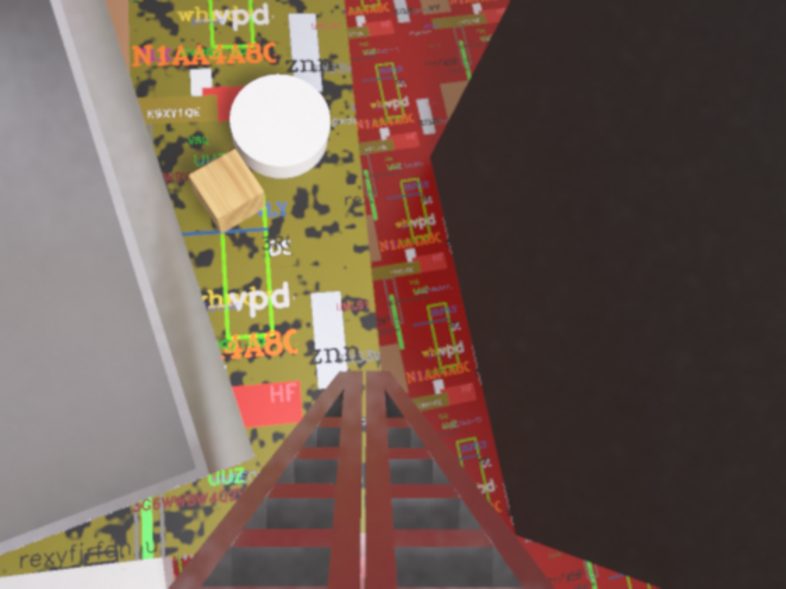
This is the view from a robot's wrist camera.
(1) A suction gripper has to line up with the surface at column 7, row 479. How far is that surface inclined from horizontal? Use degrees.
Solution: 0 deg.
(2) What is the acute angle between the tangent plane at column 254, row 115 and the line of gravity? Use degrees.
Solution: 90 deg.
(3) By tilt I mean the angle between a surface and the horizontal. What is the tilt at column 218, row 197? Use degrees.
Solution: 0 deg.
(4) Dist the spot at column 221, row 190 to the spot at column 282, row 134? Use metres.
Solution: 0.042 meters.
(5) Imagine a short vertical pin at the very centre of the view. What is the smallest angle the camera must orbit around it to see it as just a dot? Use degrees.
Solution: 14 deg.
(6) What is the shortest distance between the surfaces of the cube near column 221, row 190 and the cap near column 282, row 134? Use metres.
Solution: 0.004 meters.
